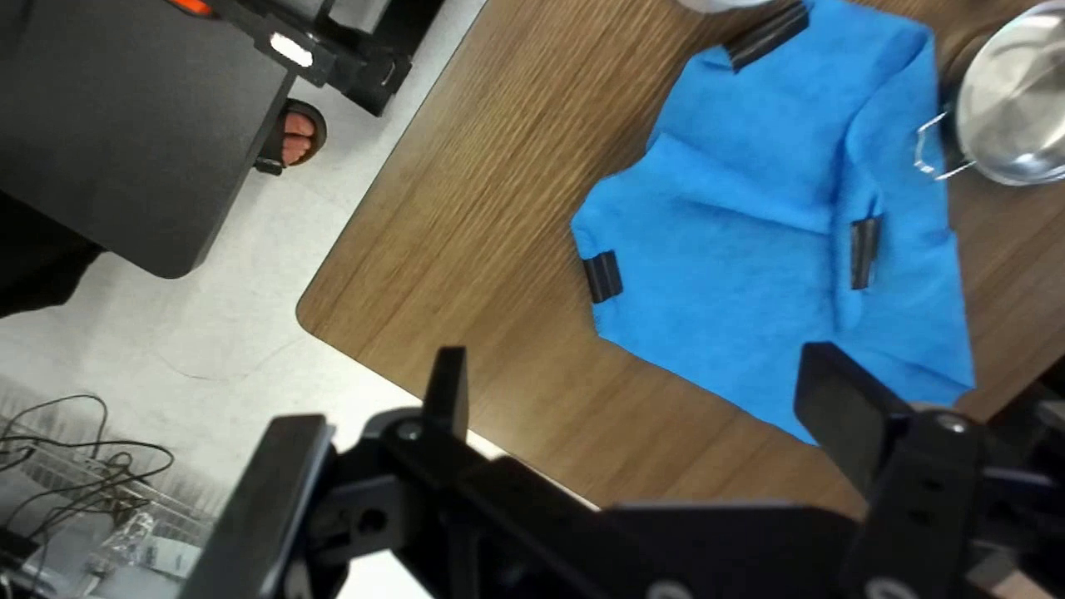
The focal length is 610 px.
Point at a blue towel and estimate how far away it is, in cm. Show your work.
Location: (778, 160)
Edge pixels: (578, 249), (947, 204)
Span in the image = √((947 - 578)² + (249 - 204)²) = 372 px
Real span ≈ 21.6 cm
Distance = focal length × real span / span in the image = 610 × 21.6 / 372 = 35.4 cm
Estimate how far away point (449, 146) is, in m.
0.380
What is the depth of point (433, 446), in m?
0.107
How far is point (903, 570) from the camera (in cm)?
7.2
